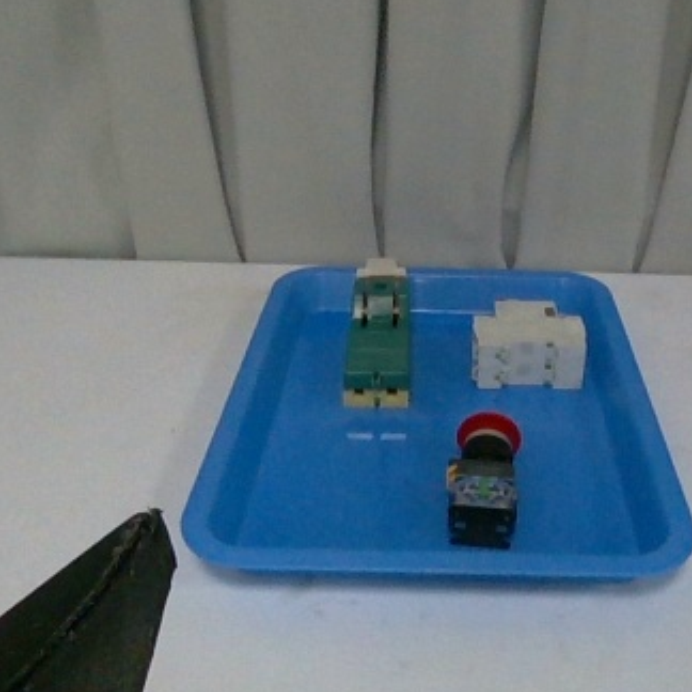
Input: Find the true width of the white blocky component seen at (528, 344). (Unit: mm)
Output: 76
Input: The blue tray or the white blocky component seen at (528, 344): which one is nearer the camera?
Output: blue tray
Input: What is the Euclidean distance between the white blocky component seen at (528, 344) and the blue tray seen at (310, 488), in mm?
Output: 178
